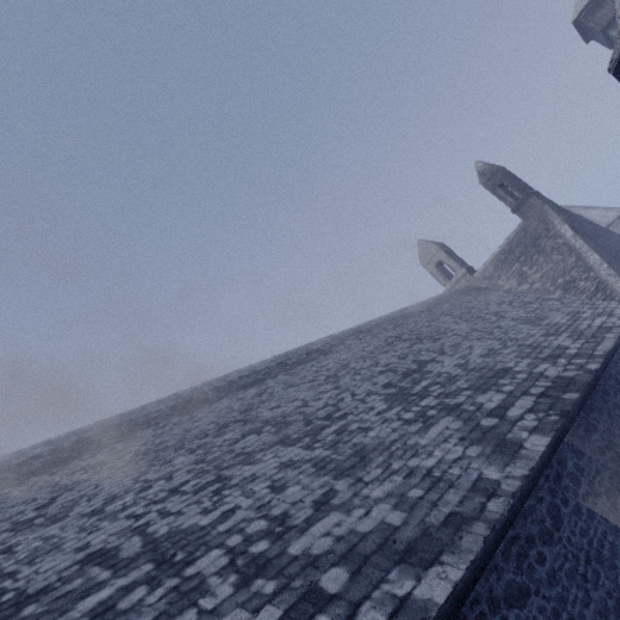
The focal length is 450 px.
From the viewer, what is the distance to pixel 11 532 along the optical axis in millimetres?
6869

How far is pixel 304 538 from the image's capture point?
567 centimetres

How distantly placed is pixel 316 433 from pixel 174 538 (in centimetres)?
349

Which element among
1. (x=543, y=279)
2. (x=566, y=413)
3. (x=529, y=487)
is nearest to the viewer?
(x=529, y=487)

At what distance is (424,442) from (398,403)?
6.60 ft

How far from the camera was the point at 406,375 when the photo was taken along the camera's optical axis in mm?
11570

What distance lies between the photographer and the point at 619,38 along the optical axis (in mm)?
9448

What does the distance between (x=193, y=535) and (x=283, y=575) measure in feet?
5.29

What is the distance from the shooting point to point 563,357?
11.2 meters

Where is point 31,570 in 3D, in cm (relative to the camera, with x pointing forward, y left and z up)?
(584, 351, -325)

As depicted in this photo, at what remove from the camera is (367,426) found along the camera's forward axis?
8859mm

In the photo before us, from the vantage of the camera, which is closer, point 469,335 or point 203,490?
point 203,490

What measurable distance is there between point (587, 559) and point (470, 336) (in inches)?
349

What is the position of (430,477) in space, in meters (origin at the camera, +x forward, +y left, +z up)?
(6.66, -1.73, -2.38)

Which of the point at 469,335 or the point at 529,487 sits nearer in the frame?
the point at 529,487

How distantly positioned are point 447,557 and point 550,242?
20086mm

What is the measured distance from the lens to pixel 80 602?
201 inches

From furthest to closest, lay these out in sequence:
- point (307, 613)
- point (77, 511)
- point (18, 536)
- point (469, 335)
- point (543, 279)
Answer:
point (543, 279) → point (469, 335) → point (77, 511) → point (18, 536) → point (307, 613)

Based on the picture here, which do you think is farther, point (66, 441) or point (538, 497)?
point (66, 441)

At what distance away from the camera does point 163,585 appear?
5.18 m

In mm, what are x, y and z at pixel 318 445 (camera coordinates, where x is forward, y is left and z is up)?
(8369, -153, -2439)

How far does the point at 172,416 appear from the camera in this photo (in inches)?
453

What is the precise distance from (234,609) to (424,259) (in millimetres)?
25496
